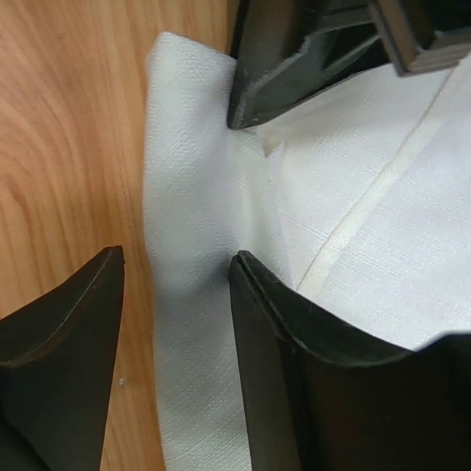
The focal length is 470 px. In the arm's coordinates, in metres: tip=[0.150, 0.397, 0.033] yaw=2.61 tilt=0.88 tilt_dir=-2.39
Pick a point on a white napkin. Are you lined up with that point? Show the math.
White napkin: pixel (437, 197)
Where the gripper would land if lowered straight down: (162, 255)
Gap right in the picture ≈ 0.120 m
Gap up in the picture ≈ 0.018 m
Picture right, in the arm's axes = (cos(yaw), sin(yaw)) = (cos(2.61), sin(2.61)) = (-0.862, 0.507)
Picture up, in the arm's axes = (-sin(yaw), cos(yaw)) = (-0.507, -0.862)
Move = gap right * picture right + gap up * picture up = 0.120 * (-0.862, 0.507) + 0.018 * (-0.507, -0.862) = (-0.113, 0.045) m
New position = tip + move = (0.150, 0.397) + (-0.113, 0.045) = (0.037, 0.442) m
Distance to move = sqrt((-0.113)^2 + 0.045^2) = 0.122 m
Lined up (within 0.02 m)? 0.122 >= 0.02, so no
